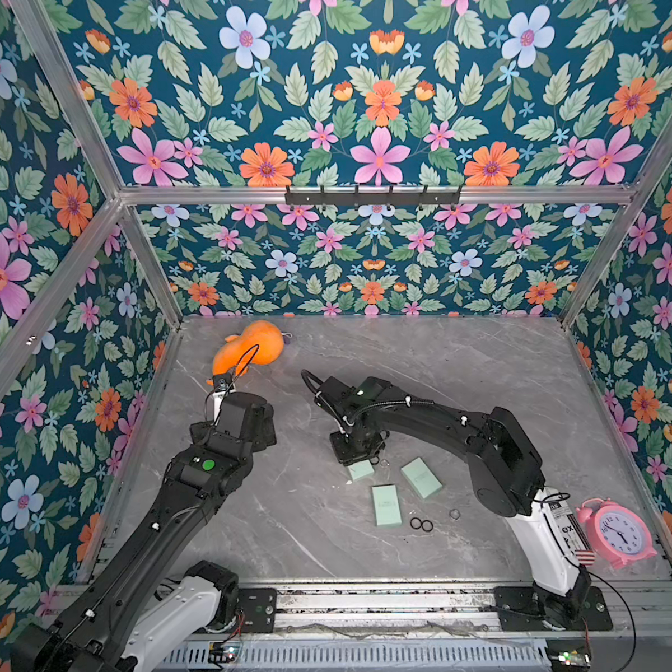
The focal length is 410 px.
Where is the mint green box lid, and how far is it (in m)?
(386, 507), 0.856 m
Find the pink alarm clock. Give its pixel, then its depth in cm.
(617, 533), 81.6 cm
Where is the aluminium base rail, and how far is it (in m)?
(444, 614), 0.753 m
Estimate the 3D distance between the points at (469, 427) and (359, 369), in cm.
58.0
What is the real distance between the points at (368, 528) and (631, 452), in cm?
68.3
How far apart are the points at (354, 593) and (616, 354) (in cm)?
85.6
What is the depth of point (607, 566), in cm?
80.3
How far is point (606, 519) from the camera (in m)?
0.84
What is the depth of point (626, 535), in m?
0.82
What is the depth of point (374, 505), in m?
0.86
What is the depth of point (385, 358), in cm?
113.8
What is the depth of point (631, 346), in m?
1.00
